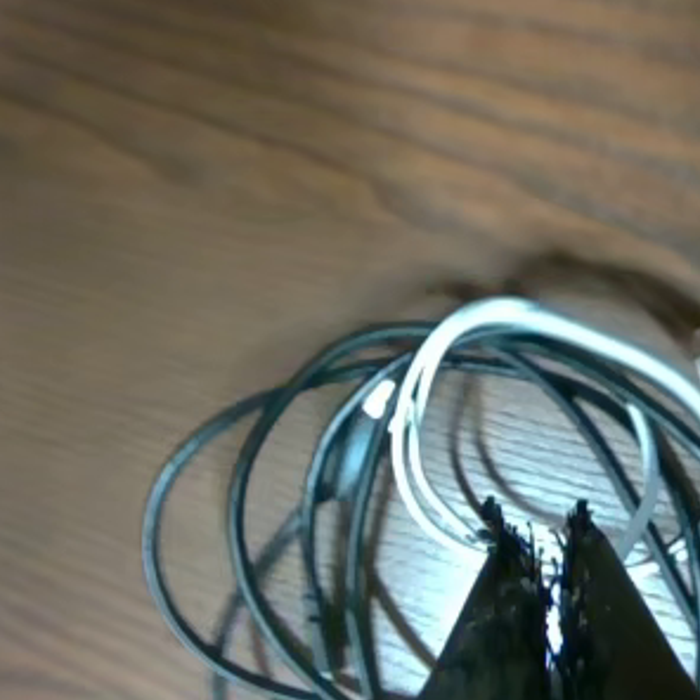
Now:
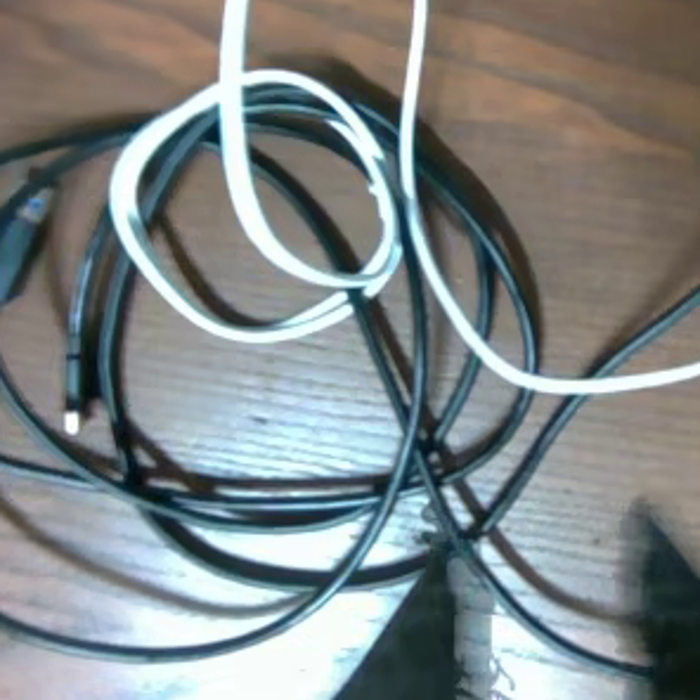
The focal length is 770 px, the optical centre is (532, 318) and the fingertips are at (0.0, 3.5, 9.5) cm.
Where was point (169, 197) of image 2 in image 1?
[488, 373]
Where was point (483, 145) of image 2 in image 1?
out of view
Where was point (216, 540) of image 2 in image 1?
out of view
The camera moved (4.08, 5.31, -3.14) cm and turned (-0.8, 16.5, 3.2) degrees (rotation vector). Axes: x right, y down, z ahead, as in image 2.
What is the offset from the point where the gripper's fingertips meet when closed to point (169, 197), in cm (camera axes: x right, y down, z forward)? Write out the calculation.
Match in image 1: (488, 373)
Lens distortion: small
Without the rotation = (488, 373) rotated by (0.8, -16.5, -3.2) degrees = (259, 374)
Parallax in y = 374 - 197 = 177 px
Pixels from centre = 374 - 318 = 56 px
Depth = (focal length * move down - pixels from centre * move ahead) / parallax = (770 * 5.31 - 56 * (-3.14)) / 177 = (4088.7 - (-175.84)) / 177 = 4264.54 / 177 = 24.1 cm
Right of the camera = (x - centre x) * depth / focal length = (169 - 532) * 24.1 / 770 = -11.4 cm
Down from the camera = (y - centre y) * depth / focal length = (197 - 318) * 24.1 / 770 = -3.8 cm
Offset = (right, down, depth) - fingertips = (-11.4, -3.8, 24.1) - (0.0, 3.5, 9.5) = (-11.4, -7.3, 14.6) cm
Is that point where the fingertips would close? no
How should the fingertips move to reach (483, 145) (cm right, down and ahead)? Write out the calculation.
Match in image 1: out of view, so can't triangulate
Depth ≈ 24.8 cm
Right of the camera = (x - centre x) * depth / focal length = (483 - 532) * 24.8 / 770 = -1.6 cm
Down from the camera = (y - centre y) * depth / focal length = (145 - 318) * 24.8 / 770 = -5.6 cm
Offset = (right, down, depth) - fingertips = (-1.6, -5.6, 24.8) - (0.0, 3.5, 9.5) = (-1.6, -9.1, 15.3) cm
Is that point where the fingertips would close? no
